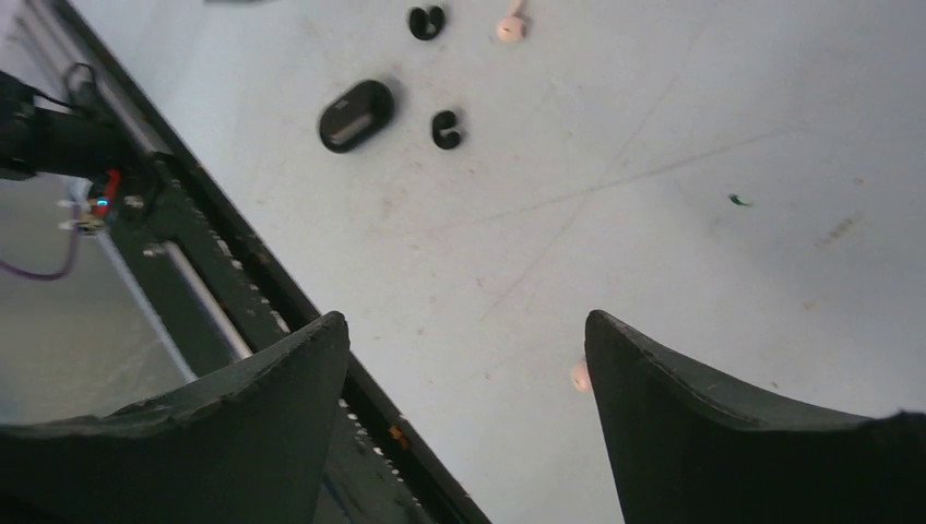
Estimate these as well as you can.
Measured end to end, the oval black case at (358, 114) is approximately 6.3 cm.
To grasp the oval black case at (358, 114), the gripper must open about 3.7 cm.
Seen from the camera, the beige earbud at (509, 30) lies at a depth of 30.3 cm.
